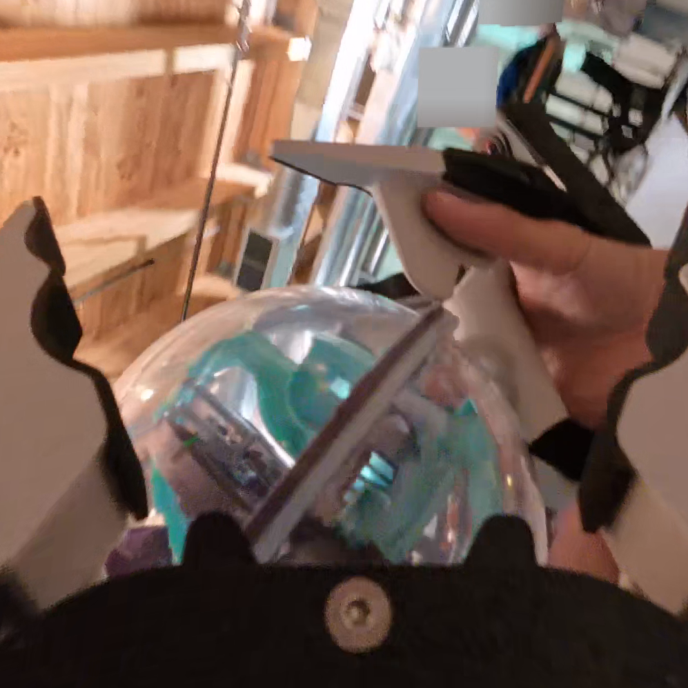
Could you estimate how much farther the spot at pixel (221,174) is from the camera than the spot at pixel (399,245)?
442.2 cm
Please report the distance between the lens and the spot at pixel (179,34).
312.8 cm
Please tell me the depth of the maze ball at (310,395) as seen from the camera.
16.8 cm
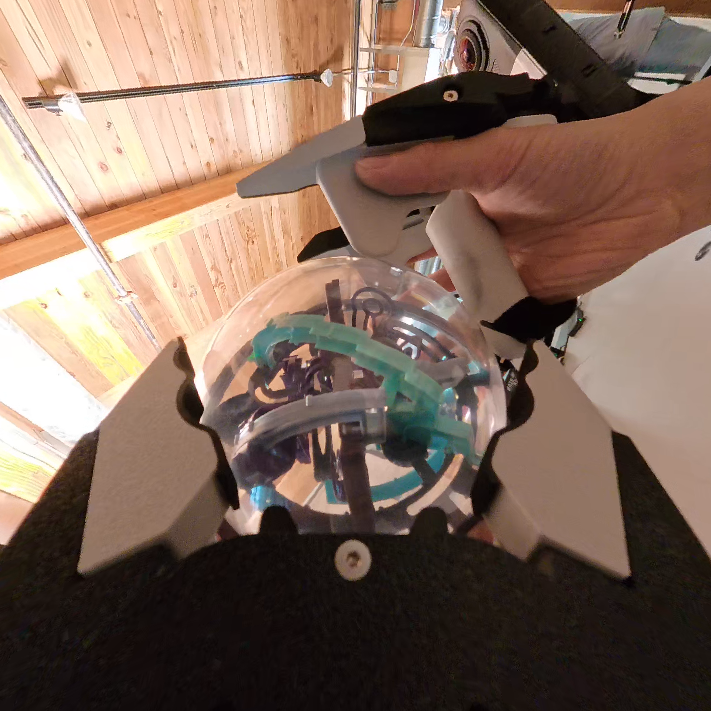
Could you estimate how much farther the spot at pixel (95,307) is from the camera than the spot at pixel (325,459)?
207.3 cm
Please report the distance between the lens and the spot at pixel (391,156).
12.9 cm
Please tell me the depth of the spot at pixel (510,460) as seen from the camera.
7.2 cm
